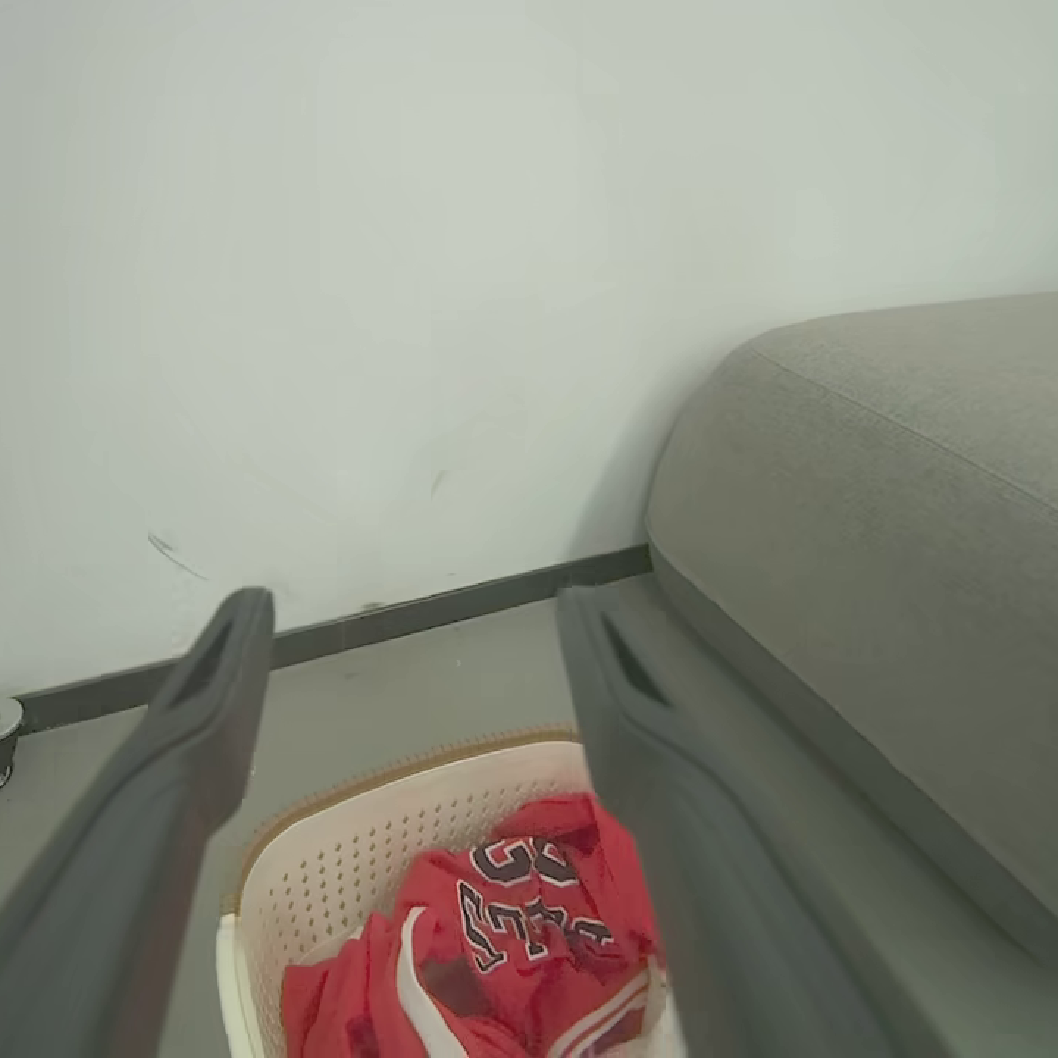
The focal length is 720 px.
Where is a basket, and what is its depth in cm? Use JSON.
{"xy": [373, 838], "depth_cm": 47.2}
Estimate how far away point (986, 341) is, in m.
0.58
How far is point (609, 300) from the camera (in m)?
0.64
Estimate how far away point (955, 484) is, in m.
0.47
